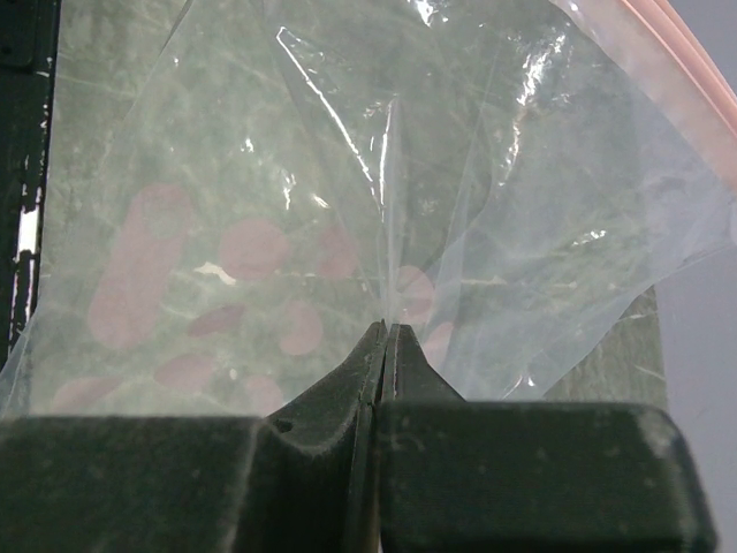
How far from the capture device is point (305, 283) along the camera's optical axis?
45.4cm

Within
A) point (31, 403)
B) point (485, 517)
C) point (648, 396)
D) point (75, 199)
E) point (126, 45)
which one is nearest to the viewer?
point (485, 517)

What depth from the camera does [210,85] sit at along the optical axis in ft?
1.461

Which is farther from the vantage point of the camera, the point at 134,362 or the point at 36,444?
the point at 134,362

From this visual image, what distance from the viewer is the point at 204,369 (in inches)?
16.04

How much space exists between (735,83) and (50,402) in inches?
31.39

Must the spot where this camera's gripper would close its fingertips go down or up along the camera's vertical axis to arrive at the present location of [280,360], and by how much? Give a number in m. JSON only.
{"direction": "down", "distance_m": 0.053}

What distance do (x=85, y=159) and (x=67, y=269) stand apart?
85 mm

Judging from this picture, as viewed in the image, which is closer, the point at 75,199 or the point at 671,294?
the point at 75,199

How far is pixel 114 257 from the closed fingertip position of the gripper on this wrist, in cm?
31.6

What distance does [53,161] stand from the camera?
386 mm

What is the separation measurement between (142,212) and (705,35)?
72.3 centimetres

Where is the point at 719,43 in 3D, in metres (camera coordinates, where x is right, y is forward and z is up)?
(0.461, 0.613, 0.307)

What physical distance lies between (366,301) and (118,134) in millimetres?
248

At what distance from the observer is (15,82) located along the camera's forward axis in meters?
0.382

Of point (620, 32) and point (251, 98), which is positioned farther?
point (251, 98)

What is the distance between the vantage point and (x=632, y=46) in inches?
4.27

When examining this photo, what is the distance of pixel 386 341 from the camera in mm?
128

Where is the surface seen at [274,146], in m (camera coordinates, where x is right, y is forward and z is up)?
(-0.084, 0.462, 0.118)

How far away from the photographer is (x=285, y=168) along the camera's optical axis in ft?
1.518

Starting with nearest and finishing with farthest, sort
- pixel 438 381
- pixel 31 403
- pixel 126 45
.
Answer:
pixel 438 381 < pixel 31 403 < pixel 126 45

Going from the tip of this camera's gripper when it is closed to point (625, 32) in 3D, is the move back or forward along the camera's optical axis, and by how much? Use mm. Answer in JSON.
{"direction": "back", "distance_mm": 41}

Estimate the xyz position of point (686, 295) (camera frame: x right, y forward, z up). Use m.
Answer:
(0.430, 0.638, -0.026)

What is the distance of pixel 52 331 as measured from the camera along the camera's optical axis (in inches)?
14.53

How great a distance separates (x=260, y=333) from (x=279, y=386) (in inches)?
1.86

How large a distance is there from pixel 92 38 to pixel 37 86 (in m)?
0.060

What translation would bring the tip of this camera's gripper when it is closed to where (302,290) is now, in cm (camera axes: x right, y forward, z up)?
(-6.5, 30.3, 0.5)
